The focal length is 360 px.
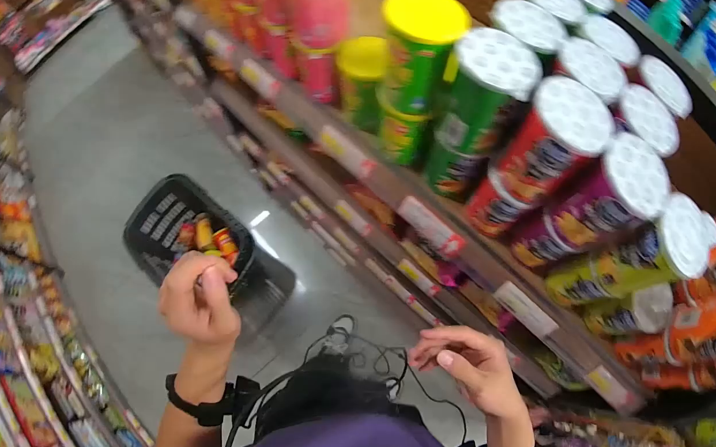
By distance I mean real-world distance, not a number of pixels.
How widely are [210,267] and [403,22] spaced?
0.838ft

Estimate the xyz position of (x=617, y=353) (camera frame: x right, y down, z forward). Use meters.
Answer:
(0.349, 0.189, 0.365)

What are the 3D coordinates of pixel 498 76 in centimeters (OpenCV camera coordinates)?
(10.9, -11.1, 24.1)

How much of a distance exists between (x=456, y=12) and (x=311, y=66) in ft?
0.745

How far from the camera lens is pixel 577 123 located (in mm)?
225

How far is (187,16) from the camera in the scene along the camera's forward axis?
601 millimetres

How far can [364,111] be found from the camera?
420mm

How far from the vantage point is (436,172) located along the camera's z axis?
0.423 meters

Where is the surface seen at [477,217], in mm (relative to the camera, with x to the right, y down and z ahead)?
(141, -6, 404)

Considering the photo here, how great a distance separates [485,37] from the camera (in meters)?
0.255

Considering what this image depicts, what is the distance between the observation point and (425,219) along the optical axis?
1.500 ft

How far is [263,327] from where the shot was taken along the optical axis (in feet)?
4.951

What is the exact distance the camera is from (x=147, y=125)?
2.136 metres

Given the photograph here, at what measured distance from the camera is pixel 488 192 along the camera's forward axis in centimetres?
37.0
